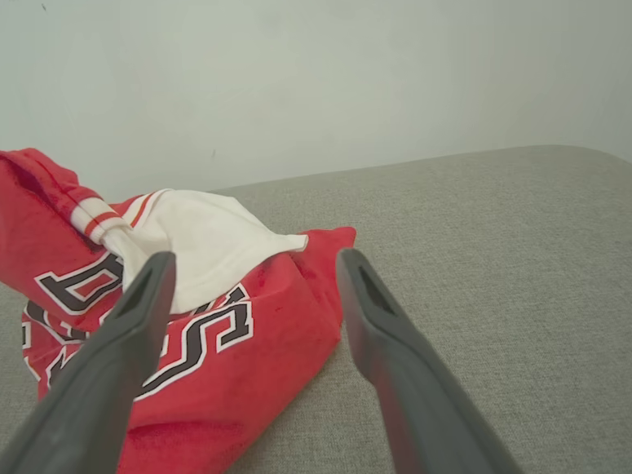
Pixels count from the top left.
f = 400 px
Which is nearer in depth, pixel (404, 330) or pixel (252, 87)?
Answer: pixel (404, 330)
Distance, pixel (284, 338) to pixel (404, 330)? [inches] A rough figure will do. Digits only.
Answer: 5
Where along the depth axis is pixel (3, 30), counting from the camera? [inches] A rough figure will do. Digits only.
Answer: 21
Determine the distance from pixel (595, 313) to pixel (613, 464). [inches] A rough figure will do. Digits only.
Answer: 4
Camera-wise, pixel (595, 313) or pixel (284, 338), which is closer?
Answer: pixel (284, 338)
Pixel (613, 464) nearer to the lens than pixel (548, 12)? Answer yes or no.
Answer: yes
